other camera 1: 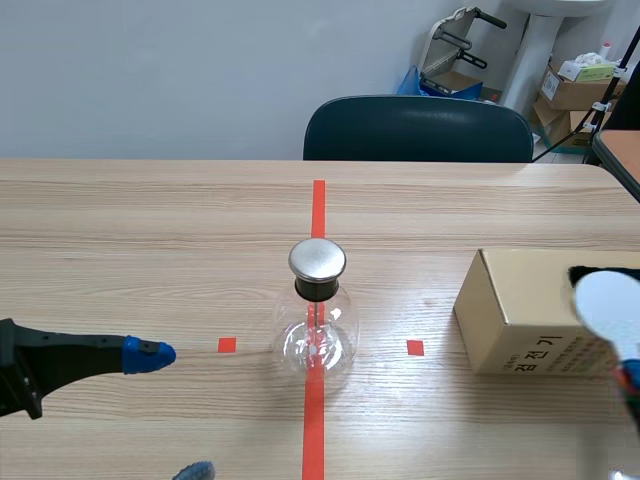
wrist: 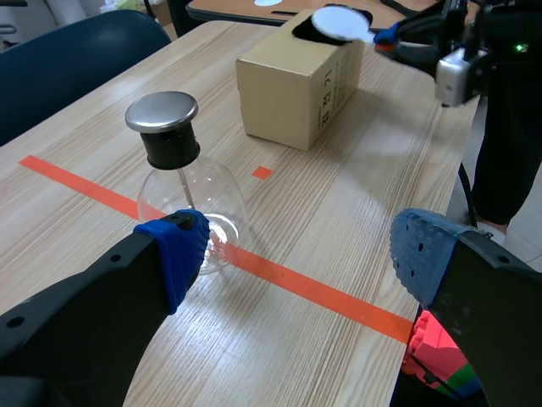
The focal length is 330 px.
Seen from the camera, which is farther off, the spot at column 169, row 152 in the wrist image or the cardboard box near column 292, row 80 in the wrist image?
the cardboard box near column 292, row 80 in the wrist image
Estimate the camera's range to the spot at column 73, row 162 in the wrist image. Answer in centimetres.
44.4 cm
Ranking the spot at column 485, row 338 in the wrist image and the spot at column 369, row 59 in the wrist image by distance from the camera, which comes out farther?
the spot at column 369, row 59 in the wrist image
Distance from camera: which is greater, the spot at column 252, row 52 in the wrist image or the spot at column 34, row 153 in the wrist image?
the spot at column 34, row 153 in the wrist image
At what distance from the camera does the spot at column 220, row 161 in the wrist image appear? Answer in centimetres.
42.0 cm
